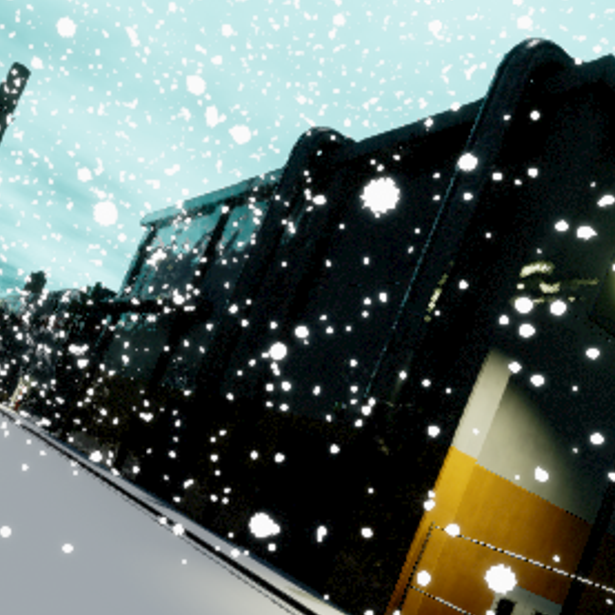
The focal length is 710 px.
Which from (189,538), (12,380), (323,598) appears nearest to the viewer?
(323,598)

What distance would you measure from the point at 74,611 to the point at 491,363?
13518 millimetres

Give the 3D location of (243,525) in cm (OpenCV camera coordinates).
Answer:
(-231, 768, 2428)

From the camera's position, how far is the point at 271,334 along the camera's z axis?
27.9 metres

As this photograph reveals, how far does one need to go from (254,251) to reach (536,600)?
15654 mm

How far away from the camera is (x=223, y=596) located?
1431cm

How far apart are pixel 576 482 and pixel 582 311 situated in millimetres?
4909

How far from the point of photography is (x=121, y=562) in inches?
506

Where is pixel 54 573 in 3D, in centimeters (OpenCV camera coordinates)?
(-375, 397, 970)

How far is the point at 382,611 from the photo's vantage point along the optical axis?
57.7 ft

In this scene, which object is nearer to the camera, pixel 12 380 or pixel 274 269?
pixel 274 269

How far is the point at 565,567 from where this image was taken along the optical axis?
21.9 m

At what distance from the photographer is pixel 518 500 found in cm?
2075

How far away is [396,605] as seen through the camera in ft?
57.9

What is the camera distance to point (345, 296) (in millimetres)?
26249

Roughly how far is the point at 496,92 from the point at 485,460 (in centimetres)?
1005

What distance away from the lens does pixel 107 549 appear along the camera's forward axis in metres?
13.6

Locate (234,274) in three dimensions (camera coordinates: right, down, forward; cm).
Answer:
(-368, -146, 3414)

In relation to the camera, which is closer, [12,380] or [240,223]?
[240,223]

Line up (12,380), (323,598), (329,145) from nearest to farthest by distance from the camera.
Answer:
(323,598) → (329,145) → (12,380)

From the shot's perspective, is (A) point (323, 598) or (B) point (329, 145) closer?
(A) point (323, 598)

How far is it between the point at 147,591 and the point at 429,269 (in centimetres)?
1200

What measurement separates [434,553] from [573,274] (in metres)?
8.79
